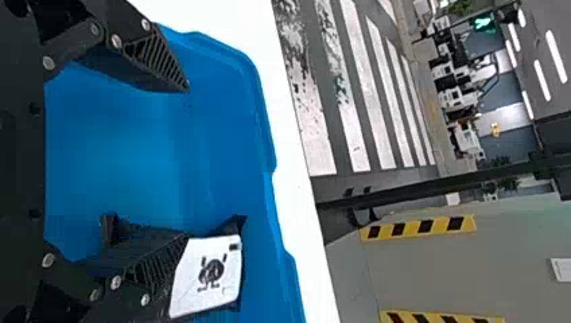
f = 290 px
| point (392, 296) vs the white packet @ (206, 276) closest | The white packet @ (206, 276). |
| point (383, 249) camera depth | 2.11 meters. |
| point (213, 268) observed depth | 0.23 meters. |
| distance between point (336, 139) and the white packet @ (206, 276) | 2.17 meters. |
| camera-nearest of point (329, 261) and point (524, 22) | Point (329, 261). |
